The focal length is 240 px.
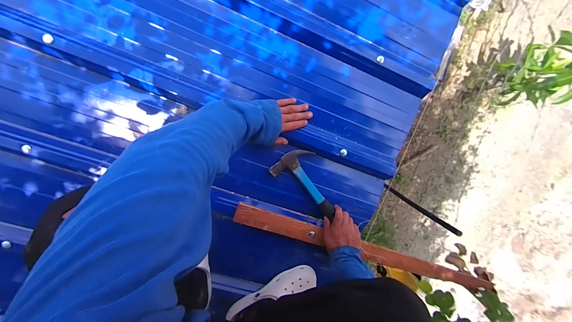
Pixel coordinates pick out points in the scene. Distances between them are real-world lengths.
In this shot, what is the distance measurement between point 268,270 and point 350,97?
57.9cm

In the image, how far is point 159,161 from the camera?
0.271 metres

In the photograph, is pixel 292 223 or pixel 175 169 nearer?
pixel 175 169

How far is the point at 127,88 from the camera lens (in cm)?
59.6

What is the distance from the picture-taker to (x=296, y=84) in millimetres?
633

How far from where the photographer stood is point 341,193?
27.91 inches

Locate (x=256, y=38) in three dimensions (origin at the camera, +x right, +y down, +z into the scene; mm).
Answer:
(-72, -299, 598)

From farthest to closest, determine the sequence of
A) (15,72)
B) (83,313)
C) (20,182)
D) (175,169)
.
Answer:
(20,182)
(15,72)
(175,169)
(83,313)

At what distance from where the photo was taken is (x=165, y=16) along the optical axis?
562mm

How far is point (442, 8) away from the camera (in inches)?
25.12

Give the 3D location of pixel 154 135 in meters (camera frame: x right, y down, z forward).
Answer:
(-0.174, -0.034, 0.323)

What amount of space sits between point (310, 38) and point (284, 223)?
0.486 metres

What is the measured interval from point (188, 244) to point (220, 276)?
54.3cm

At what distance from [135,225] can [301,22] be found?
56.4 cm

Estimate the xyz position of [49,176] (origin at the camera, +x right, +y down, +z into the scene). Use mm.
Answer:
(-588, 38, 606)

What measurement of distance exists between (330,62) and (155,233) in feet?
1.904

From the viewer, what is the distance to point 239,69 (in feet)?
1.986

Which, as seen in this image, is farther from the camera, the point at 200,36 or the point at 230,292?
the point at 230,292

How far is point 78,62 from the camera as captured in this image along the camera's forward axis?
1.818 feet

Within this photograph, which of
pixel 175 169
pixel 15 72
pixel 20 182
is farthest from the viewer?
pixel 20 182

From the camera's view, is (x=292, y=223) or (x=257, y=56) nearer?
(x=257, y=56)

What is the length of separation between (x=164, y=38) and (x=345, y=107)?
48.7 cm

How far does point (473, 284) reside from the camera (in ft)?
2.723
